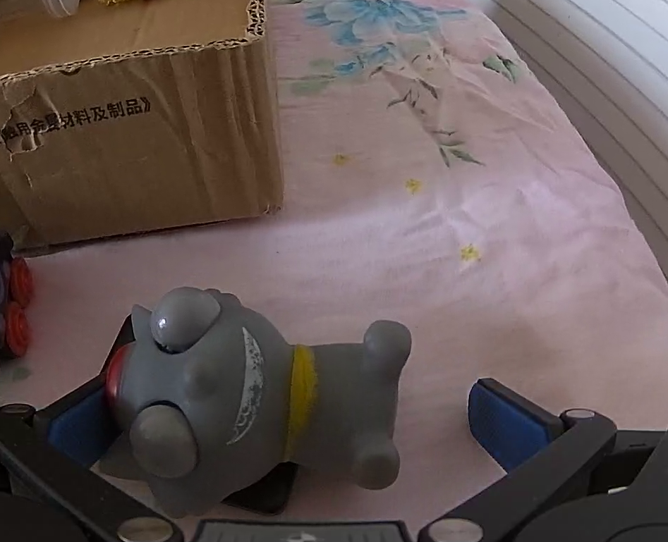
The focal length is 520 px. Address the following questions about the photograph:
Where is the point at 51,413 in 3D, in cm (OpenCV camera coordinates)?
(-5.6, 2.9, 9.1)

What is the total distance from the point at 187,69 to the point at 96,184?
0.056 metres

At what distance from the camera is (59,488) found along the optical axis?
0.062 m

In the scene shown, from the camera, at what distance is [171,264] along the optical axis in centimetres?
18.7

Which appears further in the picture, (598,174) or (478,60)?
(478,60)

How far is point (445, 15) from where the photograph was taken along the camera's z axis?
297mm

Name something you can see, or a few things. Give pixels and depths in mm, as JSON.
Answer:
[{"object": "grey toy dog", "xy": [243, 402], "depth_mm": 102}, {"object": "box", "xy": [38, 142], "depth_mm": 147}]

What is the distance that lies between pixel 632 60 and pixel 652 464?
13.77 inches

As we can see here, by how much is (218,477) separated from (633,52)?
1.235 ft

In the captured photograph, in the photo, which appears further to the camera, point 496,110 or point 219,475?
point 496,110

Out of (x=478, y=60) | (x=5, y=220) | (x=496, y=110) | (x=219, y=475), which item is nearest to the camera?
(x=219, y=475)

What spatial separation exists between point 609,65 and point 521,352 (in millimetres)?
298

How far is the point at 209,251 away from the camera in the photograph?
7.47 inches

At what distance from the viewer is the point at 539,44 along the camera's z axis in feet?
1.361

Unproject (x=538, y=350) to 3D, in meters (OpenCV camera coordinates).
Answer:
(0.066, 0.026, 0.161)

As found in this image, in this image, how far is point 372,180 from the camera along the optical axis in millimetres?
210

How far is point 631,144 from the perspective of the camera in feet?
1.140

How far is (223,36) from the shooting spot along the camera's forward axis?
0.856ft
